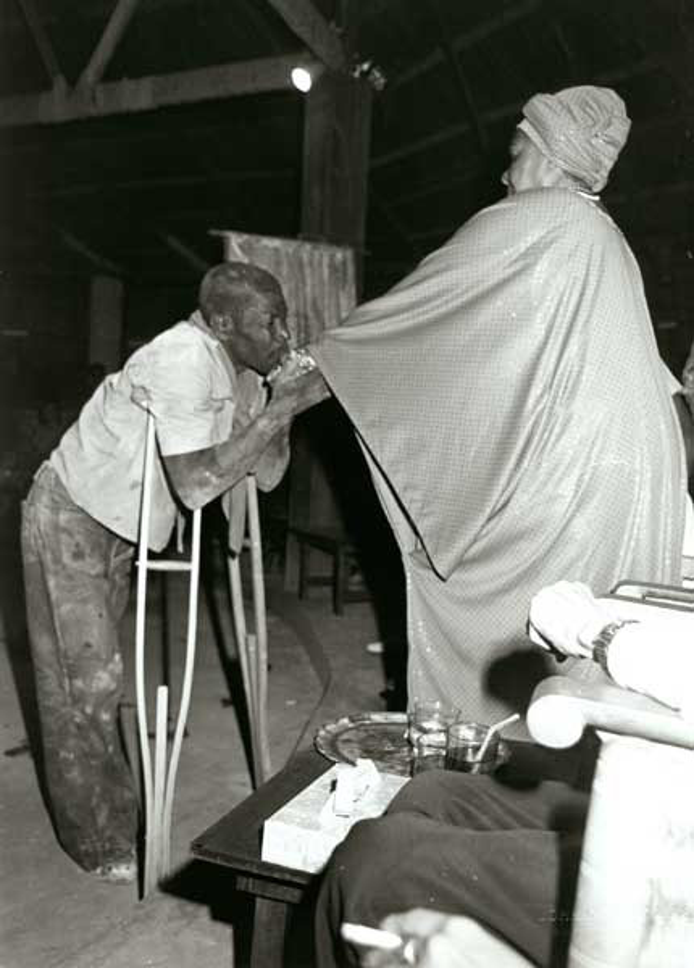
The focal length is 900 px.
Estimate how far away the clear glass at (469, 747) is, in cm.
208.8
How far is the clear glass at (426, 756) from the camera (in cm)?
215.0
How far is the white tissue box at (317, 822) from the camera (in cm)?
181.9
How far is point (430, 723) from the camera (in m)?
2.232
